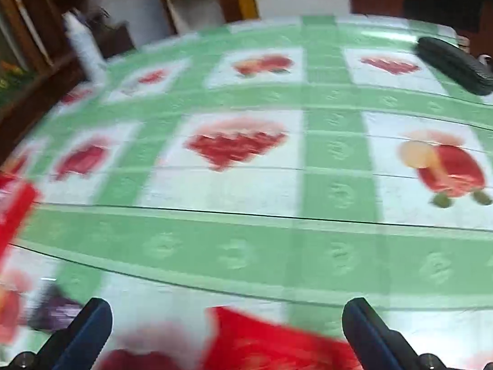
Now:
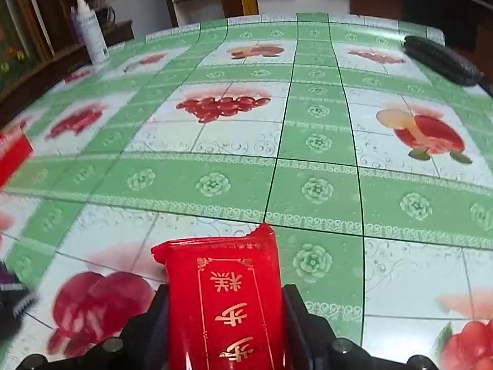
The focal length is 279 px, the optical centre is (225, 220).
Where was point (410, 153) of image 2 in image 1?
[433, 200]
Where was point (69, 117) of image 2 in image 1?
[74, 153]
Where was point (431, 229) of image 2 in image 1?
[450, 293]
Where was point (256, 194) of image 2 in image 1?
[281, 265]
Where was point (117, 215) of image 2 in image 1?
[141, 288]
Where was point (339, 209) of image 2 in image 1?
[364, 279]
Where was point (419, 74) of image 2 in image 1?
[435, 84]
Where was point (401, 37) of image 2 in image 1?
[412, 37]
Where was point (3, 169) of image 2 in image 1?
[14, 219]
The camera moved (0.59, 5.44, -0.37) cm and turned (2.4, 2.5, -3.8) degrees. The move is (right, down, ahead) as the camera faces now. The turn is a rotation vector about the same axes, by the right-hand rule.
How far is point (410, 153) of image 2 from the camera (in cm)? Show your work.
Match in image 1: (433, 200)
Lens distortion: too large to triangulate
Estimated depth: about 18.1 cm
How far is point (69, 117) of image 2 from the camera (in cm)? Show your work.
Match in image 1: (74, 153)
Lens distortion: too large to triangulate
Estimated depth: about 32.9 cm
